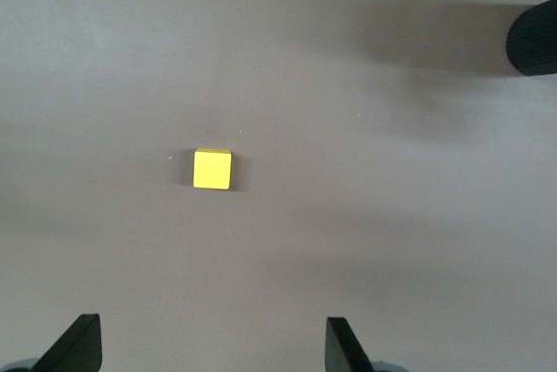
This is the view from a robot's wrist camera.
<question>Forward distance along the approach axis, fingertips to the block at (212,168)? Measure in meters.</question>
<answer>0.37</answer>
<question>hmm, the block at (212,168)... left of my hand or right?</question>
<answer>left</answer>
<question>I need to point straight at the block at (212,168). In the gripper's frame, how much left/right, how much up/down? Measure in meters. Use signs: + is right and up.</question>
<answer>(-0.03, 0.04)</answer>
